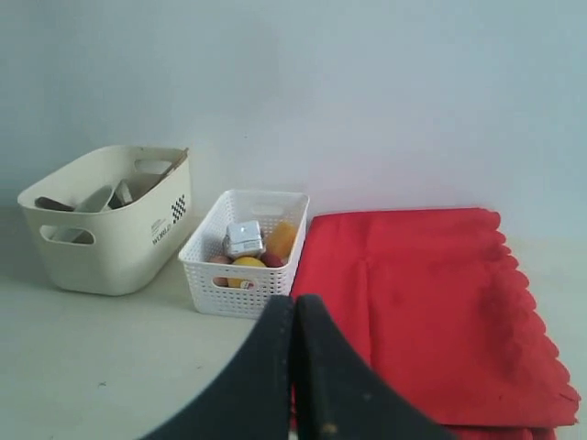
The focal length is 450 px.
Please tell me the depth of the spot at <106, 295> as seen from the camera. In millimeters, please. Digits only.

641

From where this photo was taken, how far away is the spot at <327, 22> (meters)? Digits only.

0.637

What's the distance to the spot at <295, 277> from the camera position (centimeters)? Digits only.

64.3

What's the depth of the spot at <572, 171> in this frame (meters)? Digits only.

0.692

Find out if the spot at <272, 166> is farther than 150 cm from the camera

Nope

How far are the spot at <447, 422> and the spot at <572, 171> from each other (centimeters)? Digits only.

45.3

